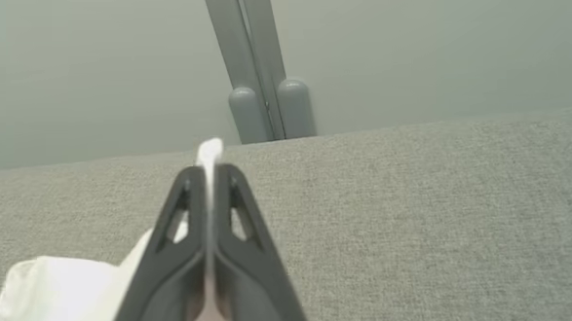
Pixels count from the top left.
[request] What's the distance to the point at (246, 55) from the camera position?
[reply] ~58.1 centimeters
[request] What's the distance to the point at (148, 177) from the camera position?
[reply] ~31.5 centimeters
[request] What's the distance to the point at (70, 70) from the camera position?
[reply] ~59.8 centimeters
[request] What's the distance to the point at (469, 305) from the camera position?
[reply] ~21.5 centimeters
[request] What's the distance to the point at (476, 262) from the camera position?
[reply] ~23.0 centimeters
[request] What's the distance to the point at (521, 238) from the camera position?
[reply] ~23.7 centimeters
